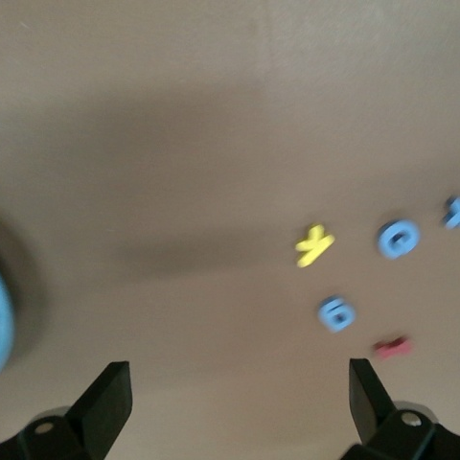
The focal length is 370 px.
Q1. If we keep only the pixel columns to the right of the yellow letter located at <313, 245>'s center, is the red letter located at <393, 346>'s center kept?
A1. Yes

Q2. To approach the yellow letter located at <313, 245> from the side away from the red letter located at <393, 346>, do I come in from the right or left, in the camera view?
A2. Left

